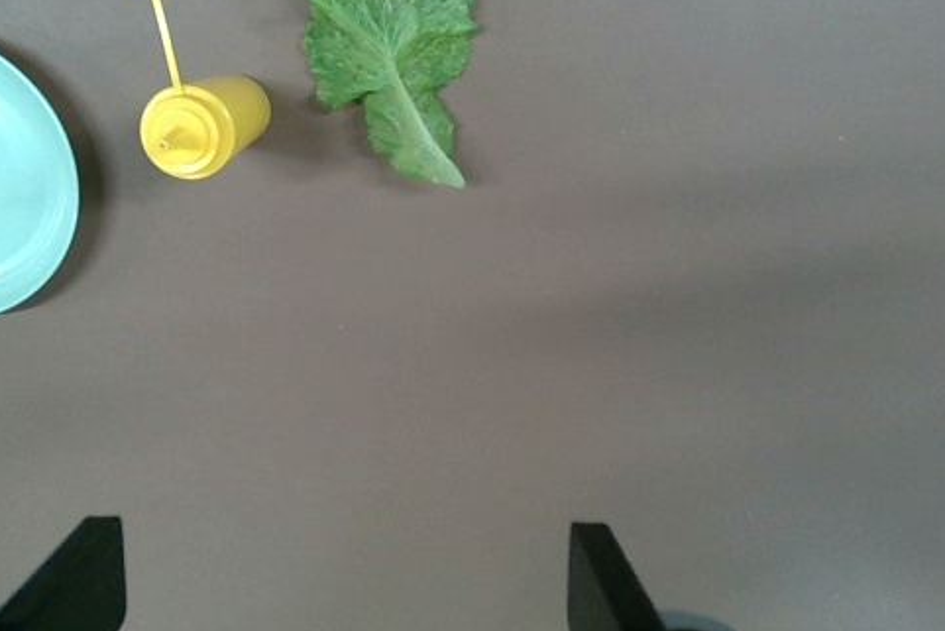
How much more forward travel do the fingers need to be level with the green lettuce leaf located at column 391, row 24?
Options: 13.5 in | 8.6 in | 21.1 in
13.5 in
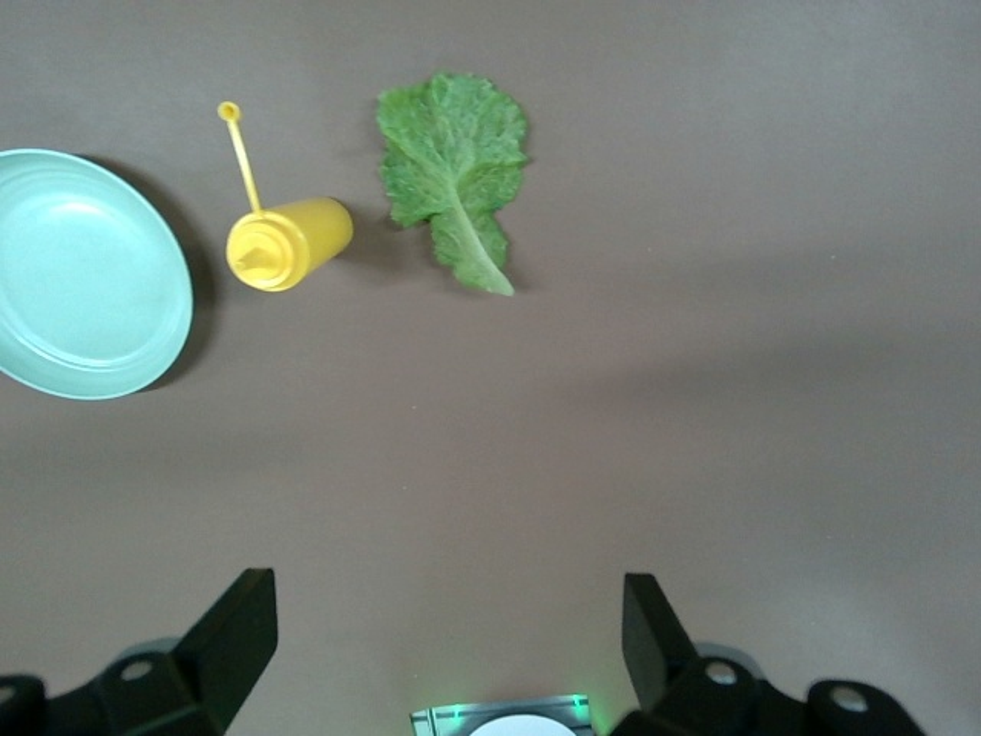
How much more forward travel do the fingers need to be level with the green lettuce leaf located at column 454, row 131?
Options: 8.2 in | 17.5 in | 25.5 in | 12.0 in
12.0 in
